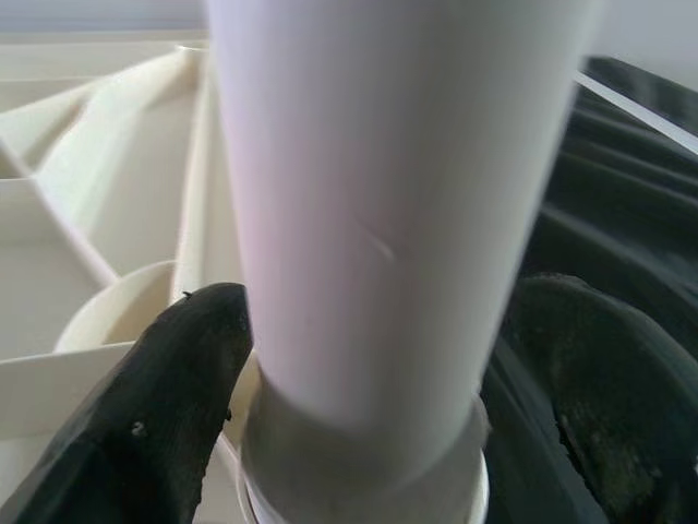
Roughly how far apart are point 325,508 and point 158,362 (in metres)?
0.034

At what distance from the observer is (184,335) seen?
0.069 m

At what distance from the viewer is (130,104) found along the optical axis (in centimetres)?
30.2

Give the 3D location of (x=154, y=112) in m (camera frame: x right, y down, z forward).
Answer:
(-0.132, -0.098, 0.297)

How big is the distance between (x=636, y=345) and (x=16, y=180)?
0.224 m

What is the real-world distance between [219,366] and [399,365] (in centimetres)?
3.2

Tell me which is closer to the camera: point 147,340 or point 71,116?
point 147,340

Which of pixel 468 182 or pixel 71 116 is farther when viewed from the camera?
pixel 71 116

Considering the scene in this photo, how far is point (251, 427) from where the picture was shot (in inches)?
3.19

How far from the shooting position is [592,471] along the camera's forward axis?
0.070 metres

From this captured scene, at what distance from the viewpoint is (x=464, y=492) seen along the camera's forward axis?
0.250ft

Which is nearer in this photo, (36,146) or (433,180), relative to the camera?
(433,180)

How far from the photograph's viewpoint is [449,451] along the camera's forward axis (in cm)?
7.6

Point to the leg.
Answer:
(371, 218)

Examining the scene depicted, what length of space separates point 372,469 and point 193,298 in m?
0.042

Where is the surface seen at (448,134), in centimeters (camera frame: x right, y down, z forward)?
(1.2, -1.4, 5.1)

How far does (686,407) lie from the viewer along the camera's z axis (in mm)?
57

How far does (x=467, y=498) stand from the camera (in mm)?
77
